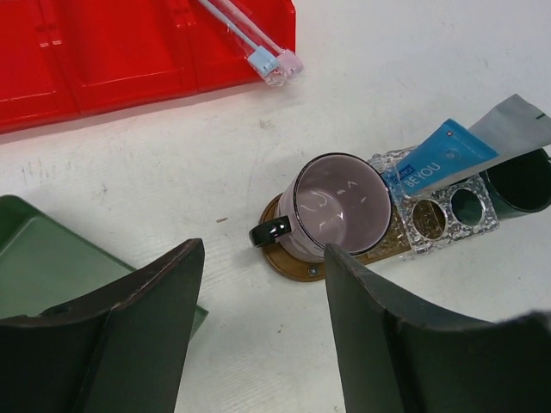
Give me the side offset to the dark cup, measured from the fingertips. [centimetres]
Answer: right by 27.5
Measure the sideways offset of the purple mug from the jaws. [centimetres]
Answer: right by 7.1
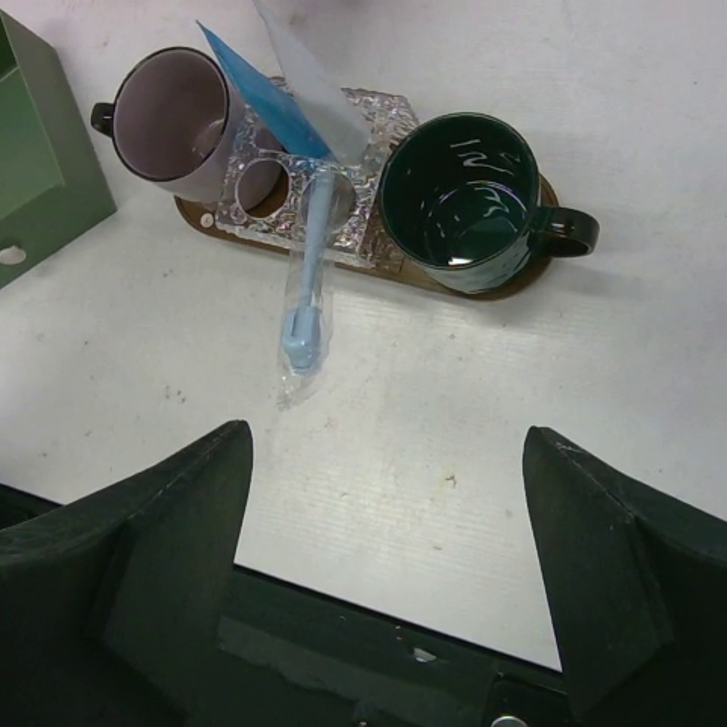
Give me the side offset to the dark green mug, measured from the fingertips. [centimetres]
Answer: right by 4.7
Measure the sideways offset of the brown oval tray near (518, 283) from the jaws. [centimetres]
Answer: right by 8.3
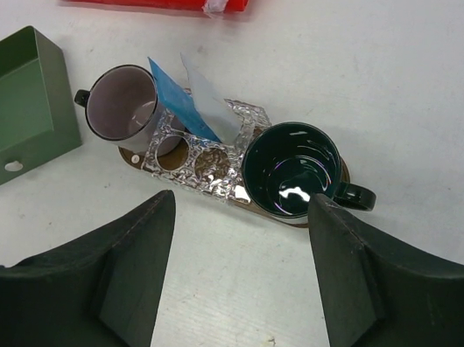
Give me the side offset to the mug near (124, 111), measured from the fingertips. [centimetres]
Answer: left by 15.1
